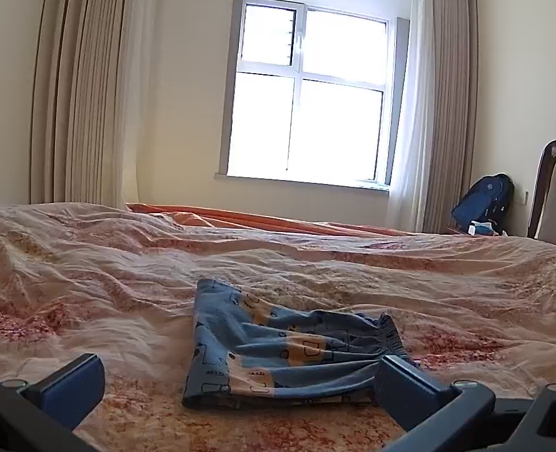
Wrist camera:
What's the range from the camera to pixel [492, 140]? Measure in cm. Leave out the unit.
276.9
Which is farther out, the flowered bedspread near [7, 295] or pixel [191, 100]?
pixel [191, 100]
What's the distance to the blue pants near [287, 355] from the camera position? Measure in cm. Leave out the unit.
39.7
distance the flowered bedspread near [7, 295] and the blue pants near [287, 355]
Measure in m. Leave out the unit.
0.356
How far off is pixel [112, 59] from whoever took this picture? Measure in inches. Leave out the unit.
100.6
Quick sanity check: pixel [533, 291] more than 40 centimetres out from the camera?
yep
